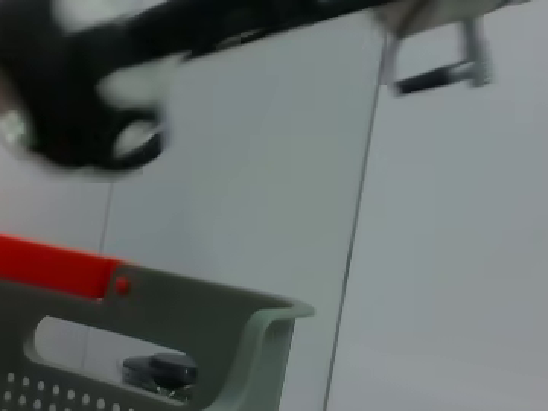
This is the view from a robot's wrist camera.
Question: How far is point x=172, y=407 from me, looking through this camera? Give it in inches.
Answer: 17.7 inches.

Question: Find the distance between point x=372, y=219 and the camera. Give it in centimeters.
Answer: 97.5 centimeters.

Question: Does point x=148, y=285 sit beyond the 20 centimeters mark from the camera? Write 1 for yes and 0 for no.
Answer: 1

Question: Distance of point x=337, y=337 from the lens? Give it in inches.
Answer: 38.6 inches.

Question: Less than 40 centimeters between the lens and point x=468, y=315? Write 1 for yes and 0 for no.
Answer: 0

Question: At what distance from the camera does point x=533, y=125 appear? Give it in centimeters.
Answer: 91.1 centimeters.

